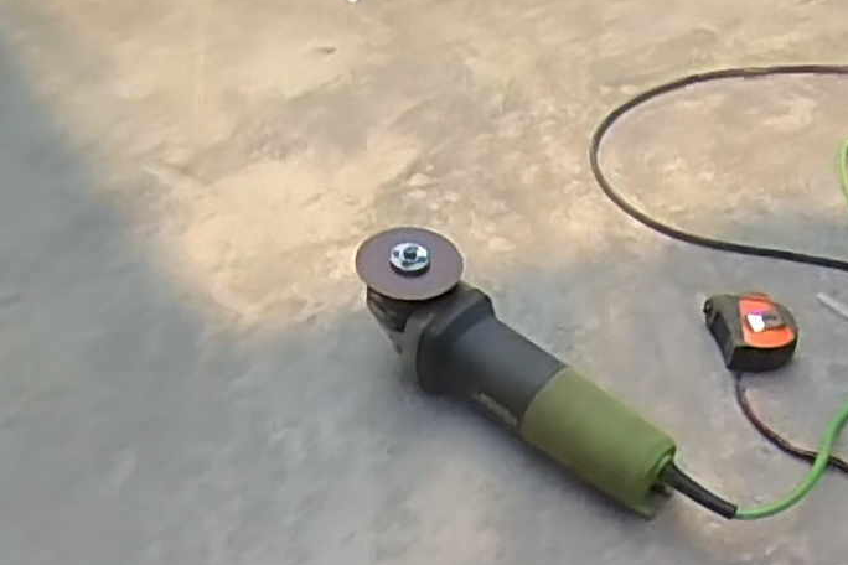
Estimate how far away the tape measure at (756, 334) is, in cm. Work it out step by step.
Edges: (706, 327), (797, 327)
True size ≈ 7.5 cm
Size in the image = 797 - 706 = 91 px
Focal length ≈ 960 px
Depth = focal length * true size / size in the image = 960 * 7.5 / 91 = 79.1 cm
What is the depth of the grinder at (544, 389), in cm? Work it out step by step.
Edges: (358, 247), (653, 512)
True size ≈ 28.8 cm
Size in the image = sqrt((653 - 358)^2 + (512 - 247)^2) = 397 px
Depth = focal length * true size / size in the image = 960 * 28.8 / 397 = 69.6 cm
